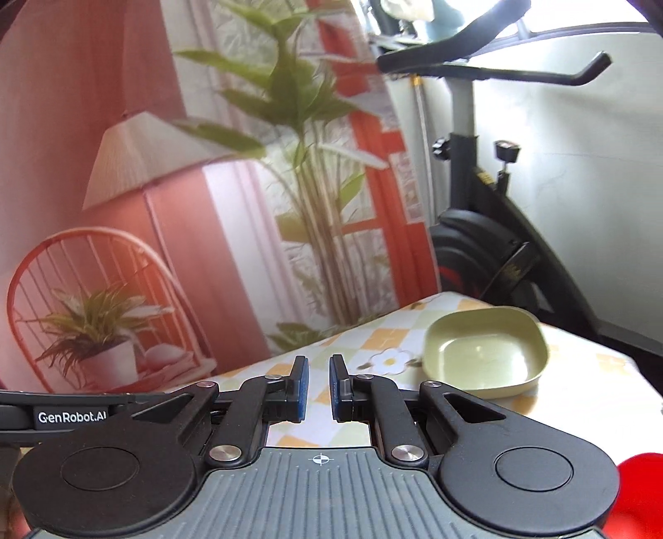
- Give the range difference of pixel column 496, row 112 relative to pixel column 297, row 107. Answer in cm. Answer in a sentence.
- It's 18.5 centimeters farther away.
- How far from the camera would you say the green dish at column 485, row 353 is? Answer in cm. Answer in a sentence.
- It's 34.0 centimeters away.
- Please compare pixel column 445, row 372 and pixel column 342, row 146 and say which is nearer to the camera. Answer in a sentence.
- Pixel column 445, row 372 is nearer.
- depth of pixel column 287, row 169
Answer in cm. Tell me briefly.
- Estimated at 53.0 centimeters.
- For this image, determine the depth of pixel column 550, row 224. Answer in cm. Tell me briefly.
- 67.8 centimeters, roughly.
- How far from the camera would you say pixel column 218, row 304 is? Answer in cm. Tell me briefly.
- Close to 57.0 centimeters.
